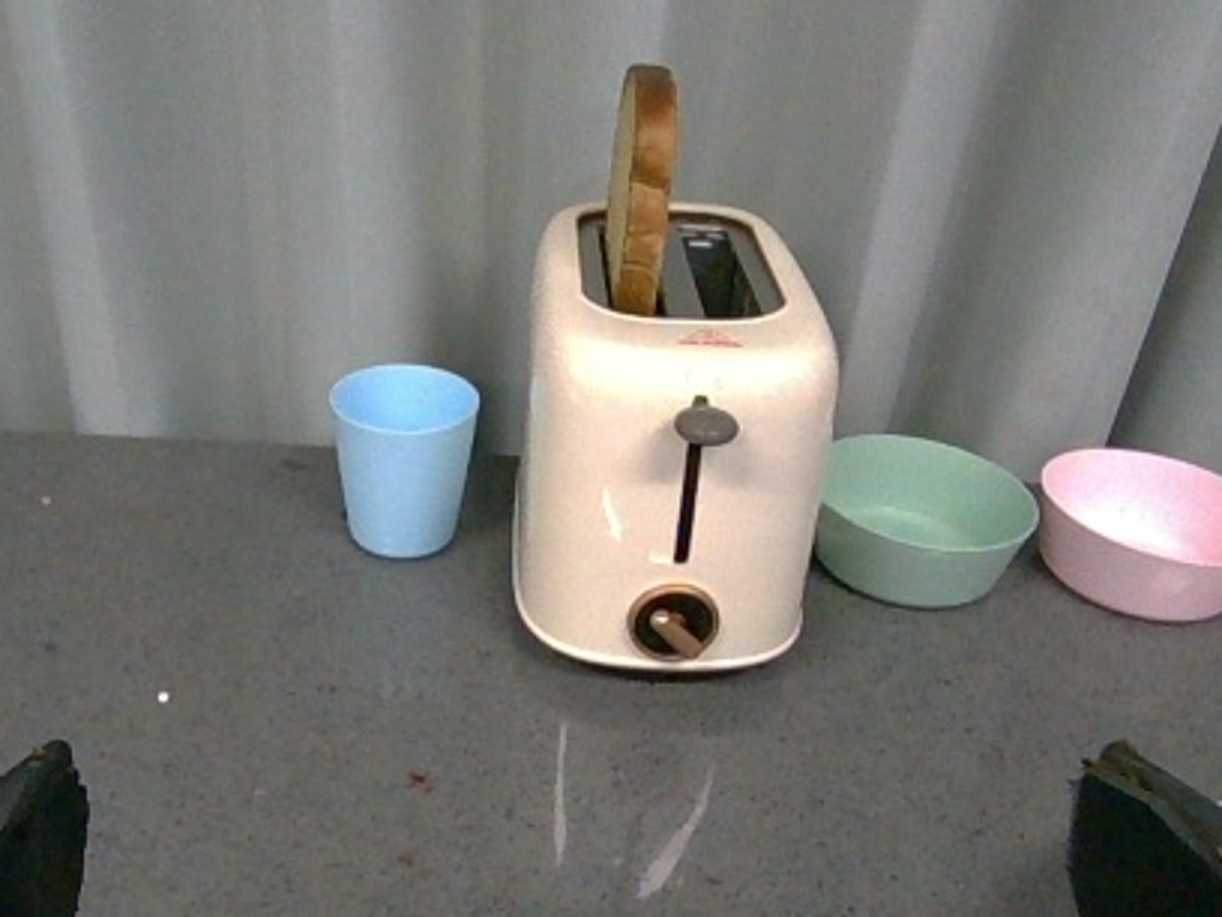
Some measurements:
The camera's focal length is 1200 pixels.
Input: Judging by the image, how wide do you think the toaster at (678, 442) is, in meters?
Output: Best guess: 0.130 meters.
